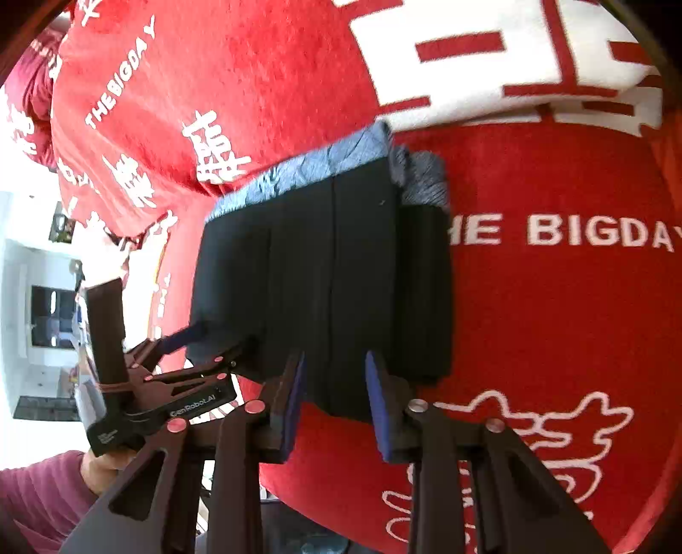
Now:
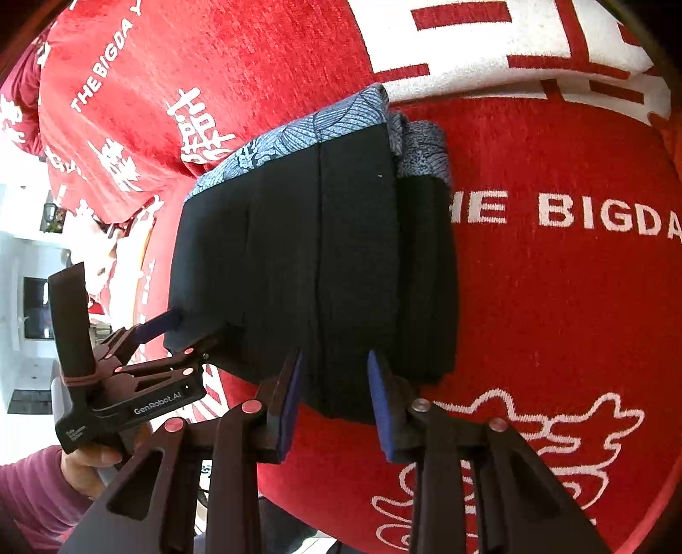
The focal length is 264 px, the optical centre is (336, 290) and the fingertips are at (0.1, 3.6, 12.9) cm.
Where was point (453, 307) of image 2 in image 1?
[451, 319]
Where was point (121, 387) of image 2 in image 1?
[153, 393]
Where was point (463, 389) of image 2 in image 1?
[460, 390]
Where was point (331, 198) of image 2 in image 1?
[343, 225]
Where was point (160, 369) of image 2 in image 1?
[191, 376]
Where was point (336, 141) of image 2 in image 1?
[347, 174]
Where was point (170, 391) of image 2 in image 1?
[205, 394]
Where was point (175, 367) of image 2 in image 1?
[206, 374]
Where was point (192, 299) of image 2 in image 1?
[215, 314]
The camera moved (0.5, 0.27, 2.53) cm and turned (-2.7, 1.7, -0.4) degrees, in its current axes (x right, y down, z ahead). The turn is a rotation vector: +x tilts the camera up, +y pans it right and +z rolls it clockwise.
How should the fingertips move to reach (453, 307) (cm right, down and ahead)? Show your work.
Match in image 1: (451, 319)
Lens distortion: too large to triangulate
Depth ≈ 13.2 cm
Right of the camera ≈ 6.3 cm
Down from the camera ≈ 0.9 cm
Offset = (right, down, depth) − fingertips = (6.3, 0.9, 13.2) − (0.1, 3.6, 12.9) = (6.2, -2.7, 0.3) cm
Is that point where the fingertips would close? no
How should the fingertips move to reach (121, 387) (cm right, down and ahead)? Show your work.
Match in image 1: (153, 393)
Lens distortion: too large to triangulate
Depth ≈ 11.6 cm
Right of the camera ≈ -13.6 cm
Down from the camera ≈ 6.1 cm
Offset = (right, down, depth) − fingertips = (-13.6, 6.1, 11.6) − (0.1, 3.6, 12.9) = (-13.7, 2.5, -1.3) cm
Is that point where the fingertips would close? no
